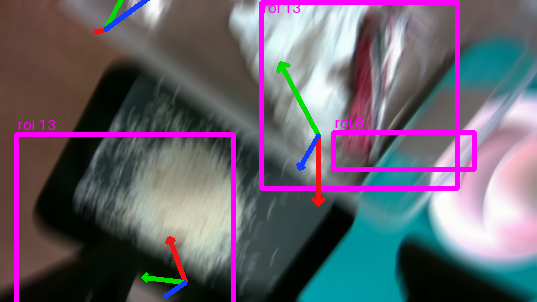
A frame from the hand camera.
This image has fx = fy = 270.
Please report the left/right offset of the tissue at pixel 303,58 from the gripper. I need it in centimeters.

3.0 centimetres right

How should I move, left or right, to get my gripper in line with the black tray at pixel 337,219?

right

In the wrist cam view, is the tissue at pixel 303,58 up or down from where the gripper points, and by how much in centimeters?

4.1 centimetres up

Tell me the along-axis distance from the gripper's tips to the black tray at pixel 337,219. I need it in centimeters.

16.9 centimetres

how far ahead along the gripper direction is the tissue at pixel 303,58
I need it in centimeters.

18.3 centimetres

